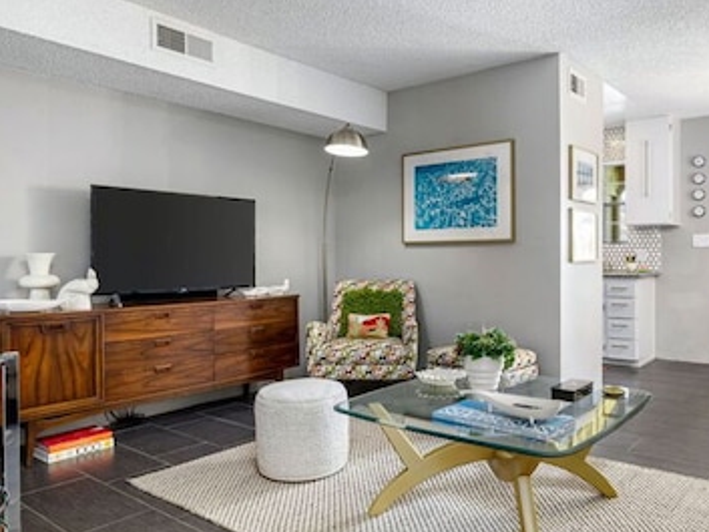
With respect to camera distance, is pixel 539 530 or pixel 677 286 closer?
pixel 539 530

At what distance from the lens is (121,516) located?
9.08 ft

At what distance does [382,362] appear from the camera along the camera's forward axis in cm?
427

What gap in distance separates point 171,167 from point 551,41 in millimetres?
2820

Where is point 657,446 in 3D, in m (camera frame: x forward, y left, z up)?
(3.35, -1.76, -1.04)

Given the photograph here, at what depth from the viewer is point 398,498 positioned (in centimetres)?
271

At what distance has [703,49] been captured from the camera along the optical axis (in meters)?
3.68

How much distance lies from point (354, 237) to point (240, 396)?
5.31 ft

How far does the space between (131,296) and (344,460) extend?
1.87 metres

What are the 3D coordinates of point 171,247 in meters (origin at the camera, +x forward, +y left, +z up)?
(4.16, 1.22, 0.14)

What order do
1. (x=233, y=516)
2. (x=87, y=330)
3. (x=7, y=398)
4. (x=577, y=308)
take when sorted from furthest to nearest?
1. (x=577, y=308)
2. (x=87, y=330)
3. (x=233, y=516)
4. (x=7, y=398)

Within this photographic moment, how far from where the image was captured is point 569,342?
4.12 meters

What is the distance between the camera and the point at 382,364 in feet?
14.0

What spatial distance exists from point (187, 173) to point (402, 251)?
179 cm

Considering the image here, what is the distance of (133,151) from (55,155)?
50cm

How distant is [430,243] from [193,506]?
261 cm

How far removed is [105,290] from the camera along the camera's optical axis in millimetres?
3868

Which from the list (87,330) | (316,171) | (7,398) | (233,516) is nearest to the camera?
(7,398)

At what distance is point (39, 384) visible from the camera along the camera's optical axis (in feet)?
11.2

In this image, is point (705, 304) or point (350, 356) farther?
point (705, 304)

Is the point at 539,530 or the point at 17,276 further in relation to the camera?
the point at 17,276

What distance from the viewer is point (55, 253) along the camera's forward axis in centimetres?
386

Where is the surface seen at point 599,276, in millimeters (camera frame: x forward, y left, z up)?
(4672, -2019, -77)
